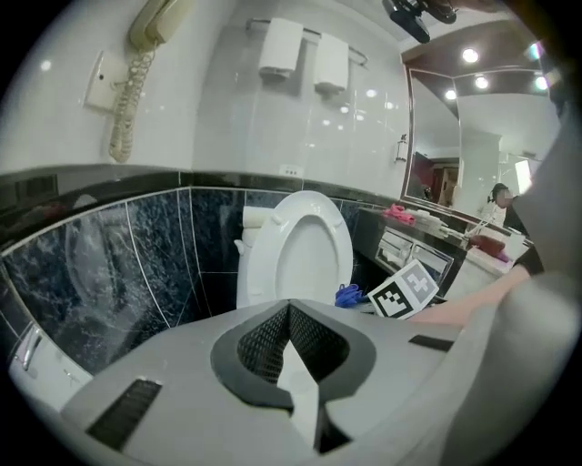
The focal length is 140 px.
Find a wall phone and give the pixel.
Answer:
[149,37]

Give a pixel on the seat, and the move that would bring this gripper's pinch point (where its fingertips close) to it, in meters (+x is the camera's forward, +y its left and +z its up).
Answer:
(300, 240), offset (0.313, -0.028, 0.021)

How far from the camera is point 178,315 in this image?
1.124ft

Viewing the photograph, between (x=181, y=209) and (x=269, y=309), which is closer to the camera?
(x=269, y=309)

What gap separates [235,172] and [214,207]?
0.555 feet

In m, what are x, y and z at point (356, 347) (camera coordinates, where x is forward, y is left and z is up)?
(0.046, -0.030, -0.052)

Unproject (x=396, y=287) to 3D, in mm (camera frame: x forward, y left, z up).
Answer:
(159, -153, -81)

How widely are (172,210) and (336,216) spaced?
1.695 feet

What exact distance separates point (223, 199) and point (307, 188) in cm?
36.0

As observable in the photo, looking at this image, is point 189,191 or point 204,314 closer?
point 189,191

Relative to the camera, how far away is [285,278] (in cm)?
42.5

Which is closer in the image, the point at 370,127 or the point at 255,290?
the point at 255,290

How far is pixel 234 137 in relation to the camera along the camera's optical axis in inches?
17.59

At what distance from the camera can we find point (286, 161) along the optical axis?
20.81 inches

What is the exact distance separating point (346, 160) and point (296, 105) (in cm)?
33.4

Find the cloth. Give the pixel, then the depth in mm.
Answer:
(349, 293), 298 mm

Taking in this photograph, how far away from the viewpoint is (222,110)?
1.294 ft

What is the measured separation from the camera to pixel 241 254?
0.47m

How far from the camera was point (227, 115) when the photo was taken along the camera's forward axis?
40.7cm

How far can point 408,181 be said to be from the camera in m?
0.70
